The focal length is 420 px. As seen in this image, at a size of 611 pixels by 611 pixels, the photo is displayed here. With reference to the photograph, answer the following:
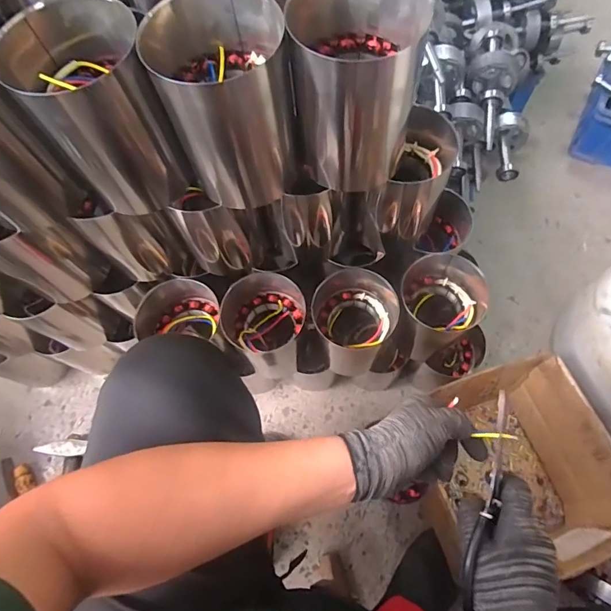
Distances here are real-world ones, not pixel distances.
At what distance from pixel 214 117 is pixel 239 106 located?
26 millimetres

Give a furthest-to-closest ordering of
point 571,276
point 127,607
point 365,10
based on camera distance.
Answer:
point 571,276, point 365,10, point 127,607

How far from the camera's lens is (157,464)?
327 millimetres

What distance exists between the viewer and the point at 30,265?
1.782 feet

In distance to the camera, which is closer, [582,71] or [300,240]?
[300,240]

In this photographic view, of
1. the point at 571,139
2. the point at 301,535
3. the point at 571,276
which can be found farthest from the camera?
the point at 571,139

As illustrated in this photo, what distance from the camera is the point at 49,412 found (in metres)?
0.88

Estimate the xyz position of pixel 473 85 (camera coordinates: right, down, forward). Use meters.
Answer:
(0.274, -0.357, 0.679)

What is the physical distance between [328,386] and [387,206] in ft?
1.40

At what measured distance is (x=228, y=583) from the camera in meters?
0.39

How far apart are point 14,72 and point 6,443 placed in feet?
2.46

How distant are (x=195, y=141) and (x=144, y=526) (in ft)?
1.11

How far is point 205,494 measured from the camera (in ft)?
1.07

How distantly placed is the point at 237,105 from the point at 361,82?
0.11 metres

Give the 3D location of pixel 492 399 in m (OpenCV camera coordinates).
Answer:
(0.353, 0.176, 0.779)

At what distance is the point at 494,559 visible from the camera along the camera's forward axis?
14.15 inches

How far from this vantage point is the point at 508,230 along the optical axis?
948mm

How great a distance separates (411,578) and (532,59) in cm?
104.0

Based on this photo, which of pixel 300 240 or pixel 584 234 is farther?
pixel 584 234

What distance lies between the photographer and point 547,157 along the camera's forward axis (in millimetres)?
1030

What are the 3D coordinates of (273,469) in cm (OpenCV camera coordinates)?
(-2.6, 13.7, 34.8)

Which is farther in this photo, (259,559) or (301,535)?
(301,535)

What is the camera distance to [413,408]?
0.40 meters
